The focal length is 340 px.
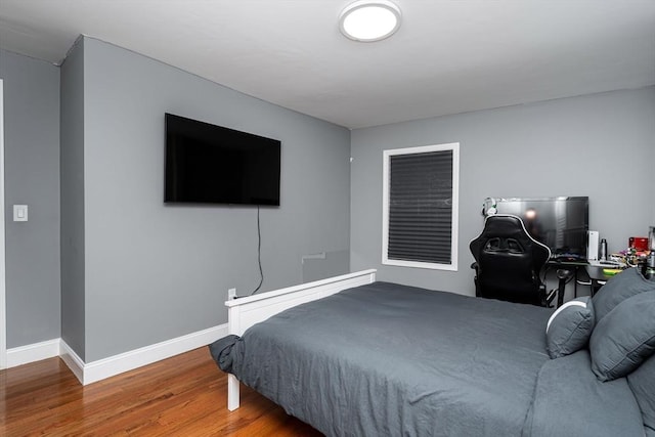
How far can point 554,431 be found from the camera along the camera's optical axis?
40.3 inches

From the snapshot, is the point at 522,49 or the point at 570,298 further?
the point at 570,298

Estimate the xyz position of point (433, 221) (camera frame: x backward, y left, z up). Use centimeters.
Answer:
(-413, -130, -4)

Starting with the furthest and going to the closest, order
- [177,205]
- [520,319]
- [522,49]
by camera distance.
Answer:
1. [177,205]
2. [522,49]
3. [520,319]

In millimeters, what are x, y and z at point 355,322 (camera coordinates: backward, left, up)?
(-1884, -157, -584)

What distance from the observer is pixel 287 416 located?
2.02 meters

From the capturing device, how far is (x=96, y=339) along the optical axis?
2400mm

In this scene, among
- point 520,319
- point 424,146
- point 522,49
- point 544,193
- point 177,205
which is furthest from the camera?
point 424,146

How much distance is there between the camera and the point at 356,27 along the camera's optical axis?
2104mm

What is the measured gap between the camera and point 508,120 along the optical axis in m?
3.65

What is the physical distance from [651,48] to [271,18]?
264 cm

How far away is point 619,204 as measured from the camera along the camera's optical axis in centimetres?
312

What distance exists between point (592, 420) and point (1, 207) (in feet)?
11.8

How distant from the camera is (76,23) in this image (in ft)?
7.08

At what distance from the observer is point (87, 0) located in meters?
1.92

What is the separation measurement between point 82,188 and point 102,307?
2.83ft

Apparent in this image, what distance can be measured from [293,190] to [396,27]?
2.19m

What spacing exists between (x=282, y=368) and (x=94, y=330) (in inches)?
62.8

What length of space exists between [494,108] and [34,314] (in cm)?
474

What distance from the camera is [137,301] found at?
2.63 meters

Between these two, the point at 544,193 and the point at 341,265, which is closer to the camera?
the point at 544,193

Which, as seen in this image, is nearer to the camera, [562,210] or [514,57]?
[514,57]

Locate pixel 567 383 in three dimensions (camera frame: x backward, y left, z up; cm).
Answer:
(-121, -86, -59)
